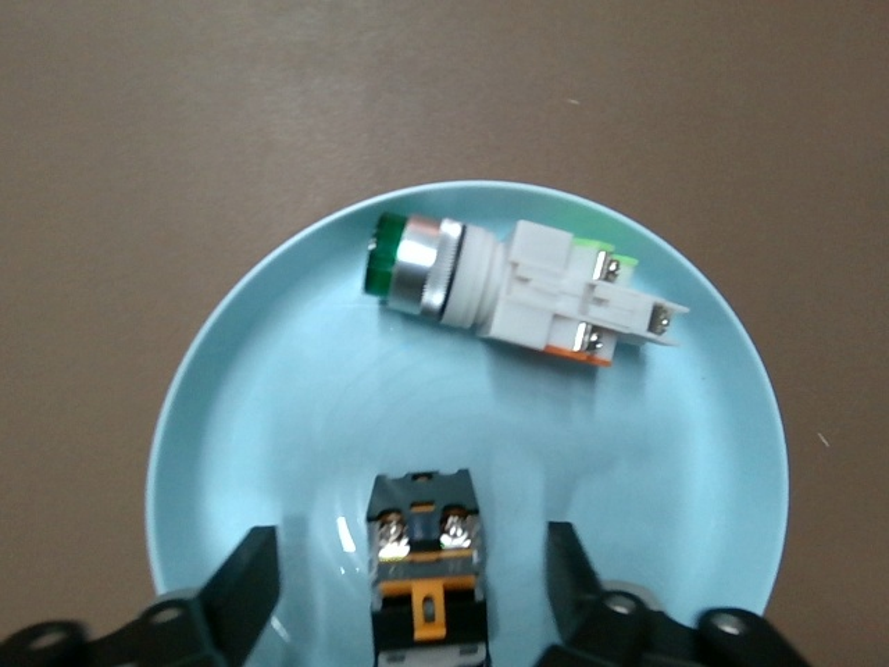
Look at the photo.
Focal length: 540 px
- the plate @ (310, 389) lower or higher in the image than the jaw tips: higher
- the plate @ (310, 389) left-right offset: left 32 mm
